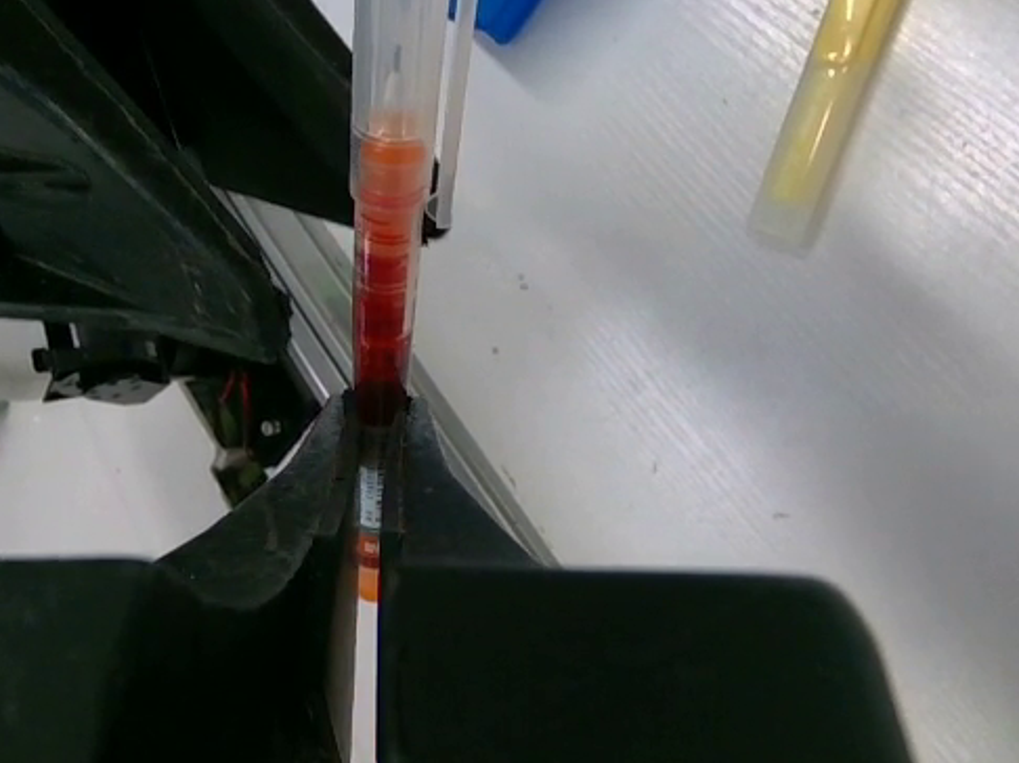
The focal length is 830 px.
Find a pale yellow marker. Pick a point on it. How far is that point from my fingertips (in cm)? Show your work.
Where the fingertips would meet: pixel (380, 414), depth ≈ 14.9 cm
Pale yellow marker: pixel (858, 26), depth ≈ 30.8 cm
Ahead = object depth - fingertip depth = 30.8 - 14.9 = 15.9 cm
Right of the fingertips ≈ 17.4 cm
Down from the fingertips ≈ -12.6 cm
Distance = sqrt(ahead^2 + right^2 + down^2) = sqrt(15.9^2 + 17.4^2 + (-12.6)^2) = 26.7 cm
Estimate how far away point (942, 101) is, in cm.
30.2
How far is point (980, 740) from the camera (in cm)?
29.9
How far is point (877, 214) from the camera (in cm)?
31.8
